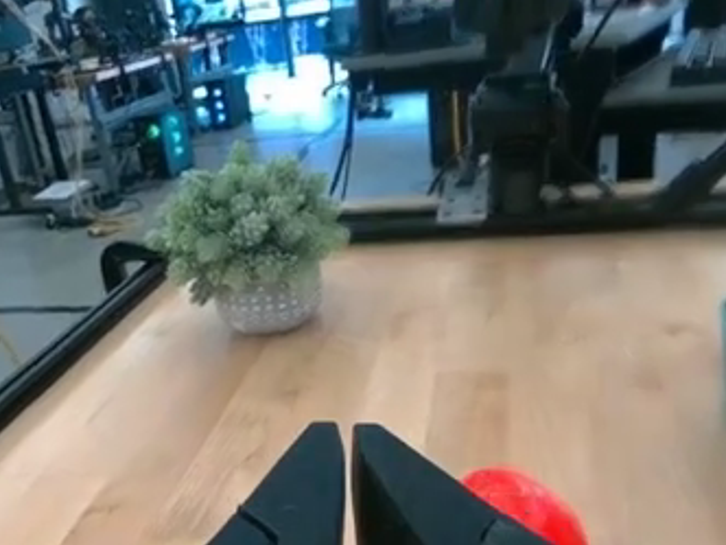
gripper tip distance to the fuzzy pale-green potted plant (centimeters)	42.1
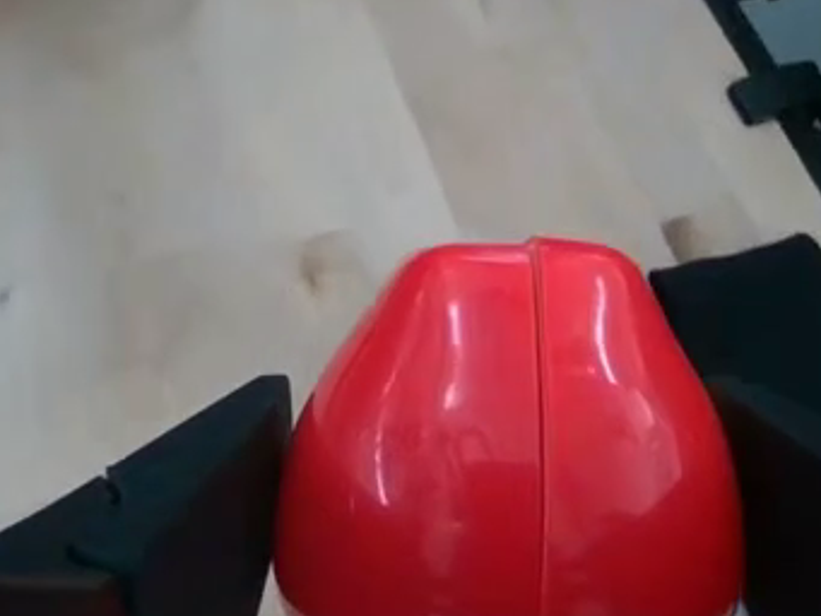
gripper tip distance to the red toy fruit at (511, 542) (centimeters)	3.2
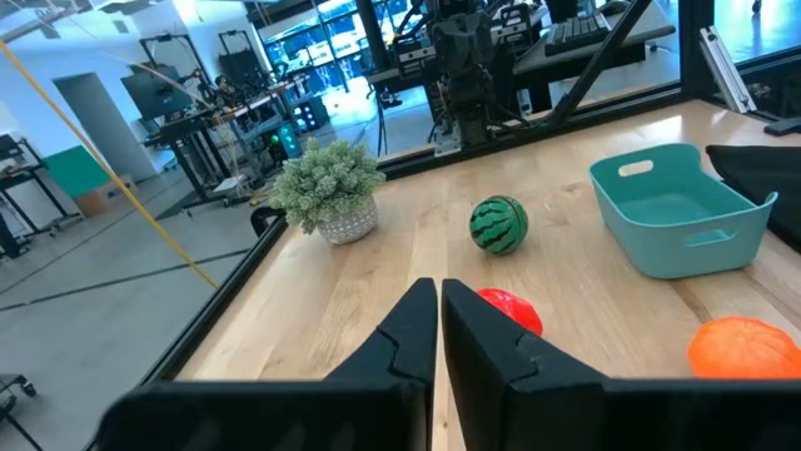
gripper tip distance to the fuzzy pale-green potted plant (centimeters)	42.7
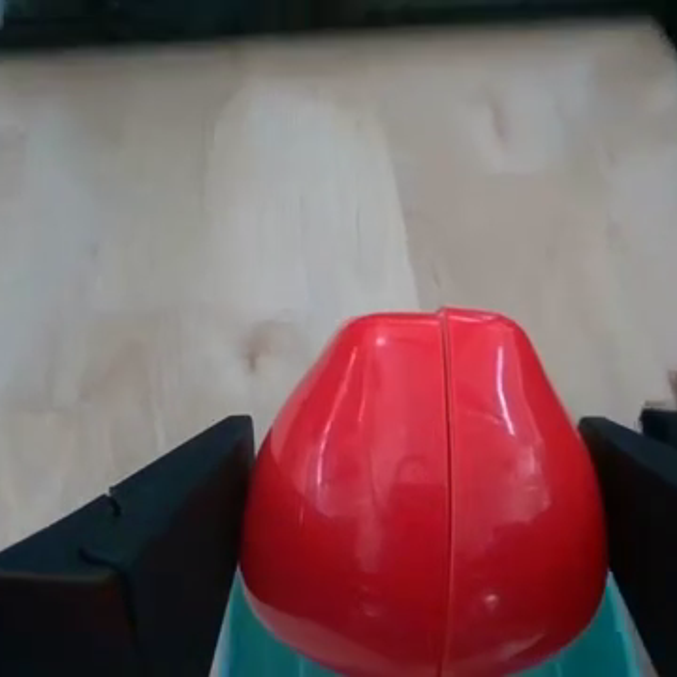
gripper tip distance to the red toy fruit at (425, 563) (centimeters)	3.3
